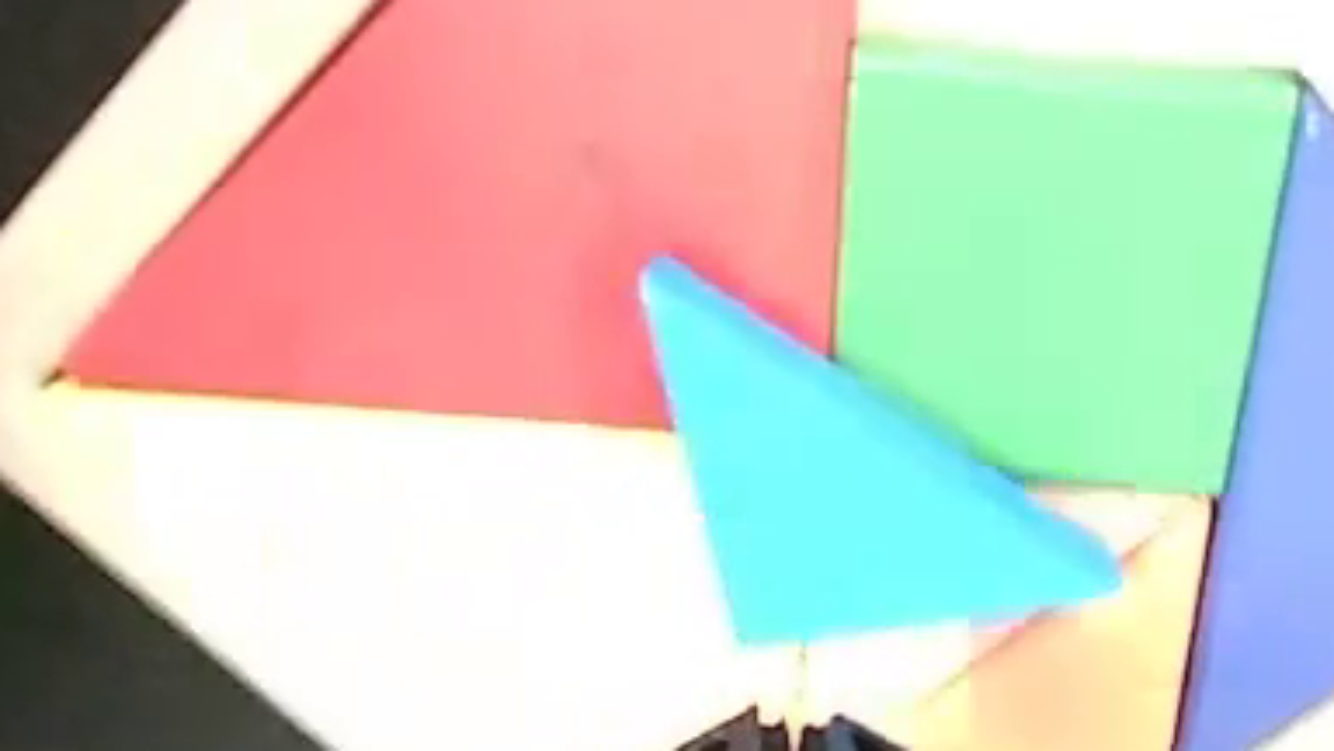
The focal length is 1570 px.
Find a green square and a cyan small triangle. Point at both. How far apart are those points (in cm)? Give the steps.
Green square: pixel (1061, 269), depth ~ 13.3 cm
Cyan small triangle: pixel (832, 478), depth ~ 13.5 cm
Difference across the image ~ 2.6 cm
Depth difference = 13.5 - 13.3 = 0.2 cm
Total distance = sqrt(difference across the image**2 + depth difference**2) = sqrt(2.6**2 + 0.2**2) = 2.6 cm
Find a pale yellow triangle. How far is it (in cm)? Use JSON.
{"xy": [429, 582], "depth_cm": 15.2}
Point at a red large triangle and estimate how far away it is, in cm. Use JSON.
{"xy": [571, 126], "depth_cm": 13.0}
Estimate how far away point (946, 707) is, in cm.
15.5
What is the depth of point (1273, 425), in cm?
14.1
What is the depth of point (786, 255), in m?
0.134
